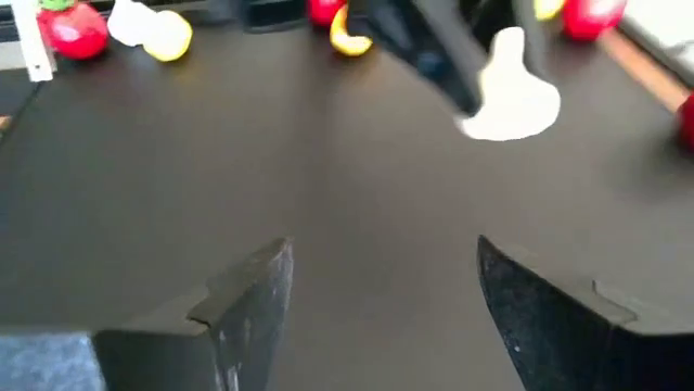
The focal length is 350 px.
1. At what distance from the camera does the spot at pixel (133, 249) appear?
~11.3 inches
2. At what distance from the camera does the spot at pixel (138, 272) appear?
~10.8 inches
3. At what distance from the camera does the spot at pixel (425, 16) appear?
~5.7 inches
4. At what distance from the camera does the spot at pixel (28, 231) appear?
~11.7 inches
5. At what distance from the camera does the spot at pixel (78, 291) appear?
~10.4 inches
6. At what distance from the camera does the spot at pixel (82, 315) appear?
~10.0 inches
